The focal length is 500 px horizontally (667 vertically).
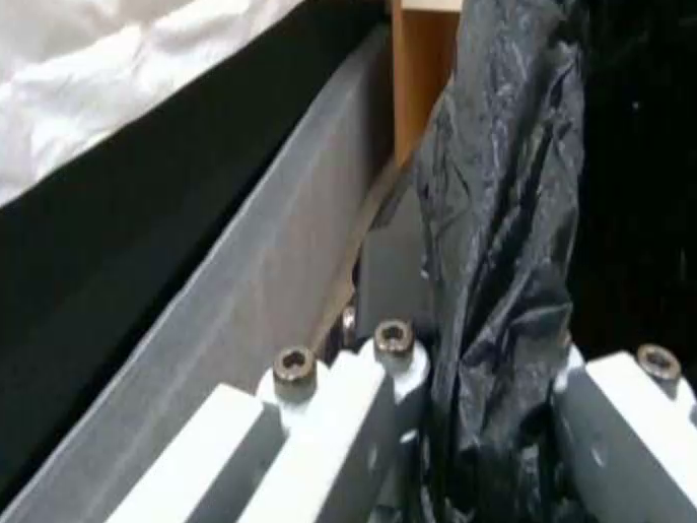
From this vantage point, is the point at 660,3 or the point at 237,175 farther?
the point at 237,175

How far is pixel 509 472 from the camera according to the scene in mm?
89

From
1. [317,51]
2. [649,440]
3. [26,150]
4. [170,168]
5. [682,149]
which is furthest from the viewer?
[317,51]

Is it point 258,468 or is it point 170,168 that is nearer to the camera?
point 258,468

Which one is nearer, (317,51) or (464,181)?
(464,181)

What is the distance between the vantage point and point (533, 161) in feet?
0.336

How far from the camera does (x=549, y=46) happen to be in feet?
0.353

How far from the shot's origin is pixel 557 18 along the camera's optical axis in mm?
109

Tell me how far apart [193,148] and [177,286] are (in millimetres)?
95

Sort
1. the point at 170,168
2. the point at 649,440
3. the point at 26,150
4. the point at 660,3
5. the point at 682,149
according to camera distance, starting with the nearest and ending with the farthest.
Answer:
1. the point at 649,440
2. the point at 660,3
3. the point at 682,149
4. the point at 26,150
5. the point at 170,168

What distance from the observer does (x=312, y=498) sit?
68 millimetres

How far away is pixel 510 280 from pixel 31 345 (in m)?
0.330

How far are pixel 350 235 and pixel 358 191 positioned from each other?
0.200 ft

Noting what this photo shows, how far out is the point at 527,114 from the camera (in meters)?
0.103

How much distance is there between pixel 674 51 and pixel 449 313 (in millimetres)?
115

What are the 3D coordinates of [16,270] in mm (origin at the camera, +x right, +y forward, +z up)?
(-197, 311, -3)

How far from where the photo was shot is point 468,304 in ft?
0.317

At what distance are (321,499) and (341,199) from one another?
2.210 ft

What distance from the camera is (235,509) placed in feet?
0.255

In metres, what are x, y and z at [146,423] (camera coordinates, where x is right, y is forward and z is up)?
(-0.145, 0.378, -0.088)

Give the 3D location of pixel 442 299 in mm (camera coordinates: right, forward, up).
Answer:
(20, 101, -6)

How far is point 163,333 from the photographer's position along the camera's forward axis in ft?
1.405

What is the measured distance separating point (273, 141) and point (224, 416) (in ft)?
1.757
